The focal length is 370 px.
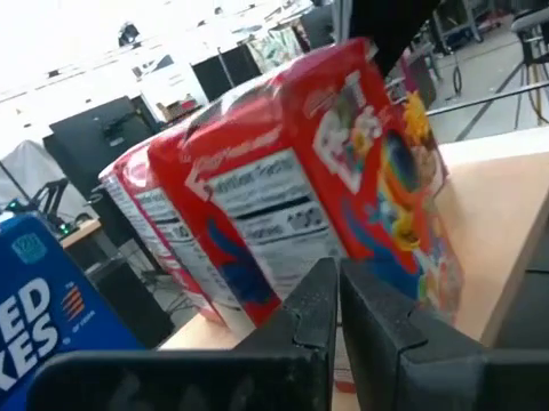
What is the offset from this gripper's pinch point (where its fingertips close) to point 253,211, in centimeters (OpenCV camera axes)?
(-2.6, -1.8, 1.5)

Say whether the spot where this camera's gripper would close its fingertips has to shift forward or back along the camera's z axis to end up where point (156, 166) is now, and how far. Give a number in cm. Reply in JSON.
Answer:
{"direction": "forward", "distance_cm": 3.5}

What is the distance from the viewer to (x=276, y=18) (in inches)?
192.26

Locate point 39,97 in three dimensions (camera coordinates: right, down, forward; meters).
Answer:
(-2.514, -1.161, 4.167)

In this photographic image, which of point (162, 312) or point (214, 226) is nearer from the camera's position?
point (214, 226)

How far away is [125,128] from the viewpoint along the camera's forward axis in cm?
292.3

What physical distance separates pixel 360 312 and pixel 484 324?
99 mm

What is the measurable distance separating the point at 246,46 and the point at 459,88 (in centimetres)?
281.9

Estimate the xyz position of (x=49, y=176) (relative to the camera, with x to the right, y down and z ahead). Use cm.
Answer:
(-229.8, -29.9, 397.4)

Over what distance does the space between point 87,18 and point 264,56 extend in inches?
83.56

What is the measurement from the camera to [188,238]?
0.517 ft

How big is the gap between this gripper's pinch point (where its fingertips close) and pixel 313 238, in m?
0.014

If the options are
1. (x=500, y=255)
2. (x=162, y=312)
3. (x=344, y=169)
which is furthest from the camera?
(x=162, y=312)

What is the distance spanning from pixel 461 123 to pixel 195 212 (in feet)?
11.256

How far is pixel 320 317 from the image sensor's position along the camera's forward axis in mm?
67

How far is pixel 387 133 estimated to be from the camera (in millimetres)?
127

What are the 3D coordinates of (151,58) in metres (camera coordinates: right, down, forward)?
(-1.520, -1.829, 4.738)

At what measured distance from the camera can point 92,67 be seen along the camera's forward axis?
443.3 cm

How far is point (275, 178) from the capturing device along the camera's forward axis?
11.1 cm

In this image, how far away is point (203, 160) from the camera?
122 millimetres

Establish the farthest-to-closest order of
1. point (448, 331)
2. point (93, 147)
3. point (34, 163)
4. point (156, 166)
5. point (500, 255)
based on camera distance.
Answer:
point (34, 163) → point (93, 147) → point (500, 255) → point (156, 166) → point (448, 331)

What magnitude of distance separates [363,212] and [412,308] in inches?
1.91

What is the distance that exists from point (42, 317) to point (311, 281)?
0.273ft

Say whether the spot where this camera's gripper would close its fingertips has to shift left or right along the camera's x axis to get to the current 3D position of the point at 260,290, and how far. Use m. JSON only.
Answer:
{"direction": "left", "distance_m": 0.025}

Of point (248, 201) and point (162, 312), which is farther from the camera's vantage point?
point (162, 312)

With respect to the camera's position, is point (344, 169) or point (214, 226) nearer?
point (344, 169)

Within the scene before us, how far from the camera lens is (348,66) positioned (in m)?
0.115
